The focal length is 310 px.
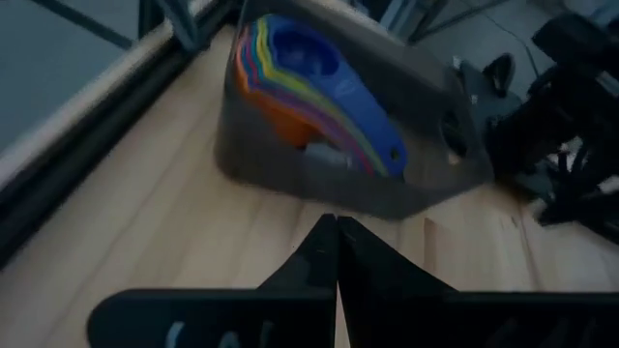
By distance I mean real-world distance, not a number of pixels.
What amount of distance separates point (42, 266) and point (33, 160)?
0.057 m

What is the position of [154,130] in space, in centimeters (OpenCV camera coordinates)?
(-11.1, -3.3, 22.0)

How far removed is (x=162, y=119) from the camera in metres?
0.227

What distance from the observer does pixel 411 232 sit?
0.275 meters

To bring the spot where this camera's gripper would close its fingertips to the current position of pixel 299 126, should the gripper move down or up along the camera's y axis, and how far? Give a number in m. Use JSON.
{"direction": "up", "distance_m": 0.052}

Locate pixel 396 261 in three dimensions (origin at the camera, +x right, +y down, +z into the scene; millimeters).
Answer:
(19, 19, 70)

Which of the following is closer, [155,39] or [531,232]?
[155,39]

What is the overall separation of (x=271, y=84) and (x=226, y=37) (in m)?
0.148

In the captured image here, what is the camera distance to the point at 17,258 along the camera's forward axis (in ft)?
0.495

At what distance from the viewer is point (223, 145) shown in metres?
0.217

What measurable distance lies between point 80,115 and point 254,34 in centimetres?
11.8

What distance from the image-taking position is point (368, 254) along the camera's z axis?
0.242 ft

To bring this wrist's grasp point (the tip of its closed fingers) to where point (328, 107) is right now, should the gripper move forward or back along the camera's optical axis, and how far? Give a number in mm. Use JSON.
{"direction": "forward", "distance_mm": 89}

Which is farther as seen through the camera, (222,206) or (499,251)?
(499,251)

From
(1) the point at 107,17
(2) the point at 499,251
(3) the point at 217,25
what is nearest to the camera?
(3) the point at 217,25

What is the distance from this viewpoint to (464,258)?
0.942 ft

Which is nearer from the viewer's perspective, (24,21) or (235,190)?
(235,190)

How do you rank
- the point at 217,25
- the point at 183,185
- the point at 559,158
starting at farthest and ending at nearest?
1. the point at 559,158
2. the point at 217,25
3. the point at 183,185

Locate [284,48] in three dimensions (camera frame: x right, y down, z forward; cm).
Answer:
(-1.8, -8.6, 20.9)

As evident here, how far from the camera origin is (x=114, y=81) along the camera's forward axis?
0.210 metres

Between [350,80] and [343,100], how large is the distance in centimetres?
1.8

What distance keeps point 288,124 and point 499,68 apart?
0.459 meters

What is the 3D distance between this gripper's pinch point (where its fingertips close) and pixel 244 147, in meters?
0.113

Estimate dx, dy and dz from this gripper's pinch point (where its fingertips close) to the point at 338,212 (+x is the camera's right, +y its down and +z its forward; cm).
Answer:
(1.1, 0.9, 14.2)

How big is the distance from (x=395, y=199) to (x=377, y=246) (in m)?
0.165

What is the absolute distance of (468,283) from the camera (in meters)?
0.272

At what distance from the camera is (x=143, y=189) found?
19.4cm
